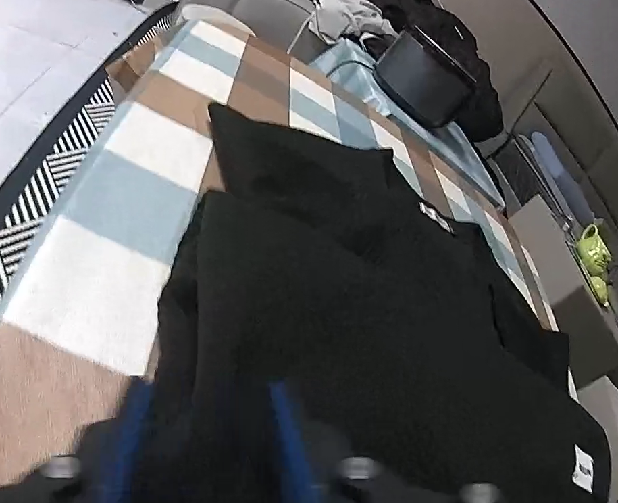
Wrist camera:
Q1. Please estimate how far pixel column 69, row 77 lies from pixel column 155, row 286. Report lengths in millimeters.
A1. 1217 millimeters

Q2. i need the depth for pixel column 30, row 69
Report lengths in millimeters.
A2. 991 millimeters

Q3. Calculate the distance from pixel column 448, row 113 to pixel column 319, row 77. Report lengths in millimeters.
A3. 788 millimeters

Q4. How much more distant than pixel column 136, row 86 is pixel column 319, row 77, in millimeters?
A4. 305 millimeters

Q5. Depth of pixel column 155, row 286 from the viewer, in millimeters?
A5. 218 millimeters

